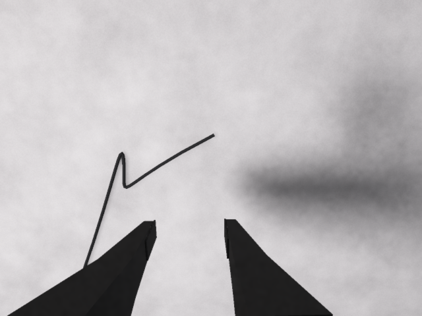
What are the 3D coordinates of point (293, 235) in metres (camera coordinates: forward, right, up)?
(0.255, 0.080, -0.075)

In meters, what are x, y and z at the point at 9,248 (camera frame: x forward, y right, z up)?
(0.267, -0.205, -0.093)

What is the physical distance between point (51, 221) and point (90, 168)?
0.070 meters

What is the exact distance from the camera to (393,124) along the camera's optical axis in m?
0.231

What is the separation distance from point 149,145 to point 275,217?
13.7 cm

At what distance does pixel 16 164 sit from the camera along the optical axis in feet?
0.814

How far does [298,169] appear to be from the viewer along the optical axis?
0.792 feet

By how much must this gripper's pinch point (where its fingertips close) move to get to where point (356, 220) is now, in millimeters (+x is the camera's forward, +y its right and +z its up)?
(117, 150, -24)

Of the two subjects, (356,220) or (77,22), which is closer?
(77,22)

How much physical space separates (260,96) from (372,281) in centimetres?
21.7

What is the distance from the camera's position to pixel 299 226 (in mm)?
253

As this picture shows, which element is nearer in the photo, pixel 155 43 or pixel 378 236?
pixel 155 43

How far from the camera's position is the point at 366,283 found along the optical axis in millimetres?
264

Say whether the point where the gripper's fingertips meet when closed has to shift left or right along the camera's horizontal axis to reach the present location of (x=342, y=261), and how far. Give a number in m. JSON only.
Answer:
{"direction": "right", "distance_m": 0.141}

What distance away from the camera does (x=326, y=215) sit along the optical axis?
0.820 ft

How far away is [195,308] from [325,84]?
0.836ft

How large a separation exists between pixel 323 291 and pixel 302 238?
65mm

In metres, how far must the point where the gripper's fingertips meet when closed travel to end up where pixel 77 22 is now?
0.200

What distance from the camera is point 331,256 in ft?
0.849

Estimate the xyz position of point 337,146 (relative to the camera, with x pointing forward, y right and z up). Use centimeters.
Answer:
(23.6, 11.4, 1.0)

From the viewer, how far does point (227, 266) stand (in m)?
0.264

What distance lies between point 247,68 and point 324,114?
79 mm

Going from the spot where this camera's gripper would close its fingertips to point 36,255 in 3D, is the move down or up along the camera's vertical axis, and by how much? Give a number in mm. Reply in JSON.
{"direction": "down", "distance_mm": 64}

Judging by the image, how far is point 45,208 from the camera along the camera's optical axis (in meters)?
0.257

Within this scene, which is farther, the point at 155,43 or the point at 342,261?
the point at 342,261
